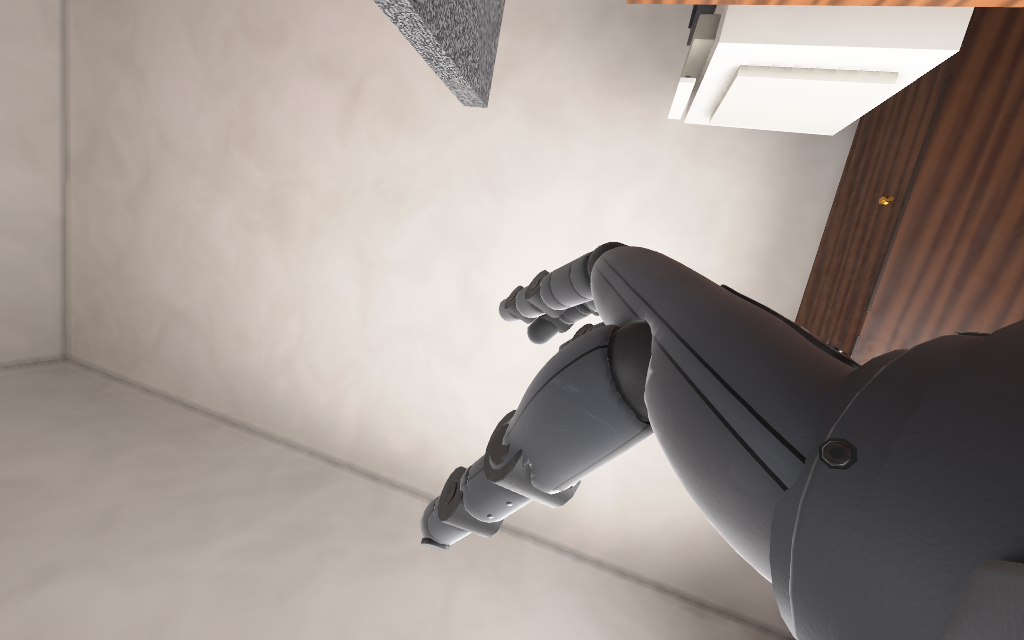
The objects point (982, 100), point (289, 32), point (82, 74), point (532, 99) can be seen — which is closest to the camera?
point (982, 100)

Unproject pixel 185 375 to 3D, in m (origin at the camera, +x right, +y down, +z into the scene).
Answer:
(-2.262, 0.384, 2.494)

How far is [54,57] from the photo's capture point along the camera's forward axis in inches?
96.73

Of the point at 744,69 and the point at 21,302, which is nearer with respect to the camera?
the point at 744,69

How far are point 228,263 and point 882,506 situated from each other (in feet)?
9.606

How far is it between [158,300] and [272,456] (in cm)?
143.2

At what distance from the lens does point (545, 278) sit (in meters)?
0.166

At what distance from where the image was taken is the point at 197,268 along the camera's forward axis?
236.2 centimetres

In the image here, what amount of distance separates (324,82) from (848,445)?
8.401 feet

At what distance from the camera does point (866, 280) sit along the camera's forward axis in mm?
1067

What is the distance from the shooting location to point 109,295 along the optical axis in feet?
8.613

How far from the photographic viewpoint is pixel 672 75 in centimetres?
151.5

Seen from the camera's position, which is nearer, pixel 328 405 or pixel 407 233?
pixel 407 233

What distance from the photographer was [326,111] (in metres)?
1.982

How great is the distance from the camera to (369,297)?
2028 mm

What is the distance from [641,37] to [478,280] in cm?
127.2

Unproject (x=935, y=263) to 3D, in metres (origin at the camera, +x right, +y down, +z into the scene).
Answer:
(1.153, -0.154, 0.981)

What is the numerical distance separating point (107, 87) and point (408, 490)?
3.330 metres

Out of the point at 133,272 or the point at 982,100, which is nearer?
the point at 982,100

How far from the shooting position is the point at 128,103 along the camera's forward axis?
2380 mm

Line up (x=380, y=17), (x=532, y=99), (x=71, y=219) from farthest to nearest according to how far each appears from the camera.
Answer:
(x=71, y=219)
(x=380, y=17)
(x=532, y=99)

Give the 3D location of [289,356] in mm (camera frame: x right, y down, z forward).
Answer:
(-1376, 226, 2227)

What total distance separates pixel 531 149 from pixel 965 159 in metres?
1.388
